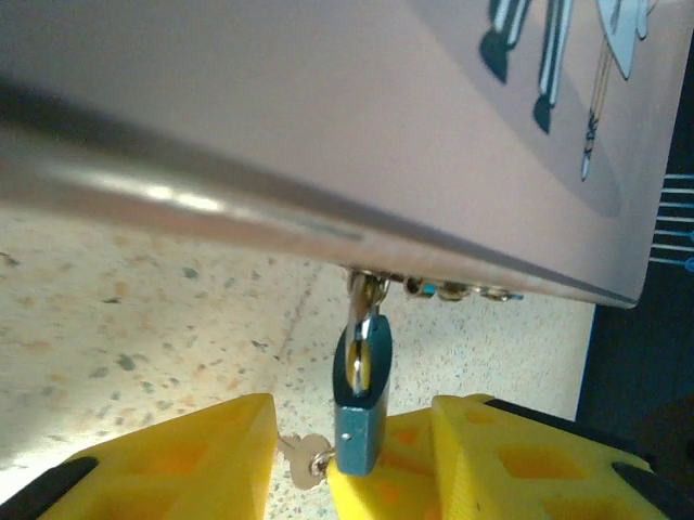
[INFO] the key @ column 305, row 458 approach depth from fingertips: 0.6cm.
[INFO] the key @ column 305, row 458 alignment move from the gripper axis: Left: 1.2cm / down: 2.3cm.
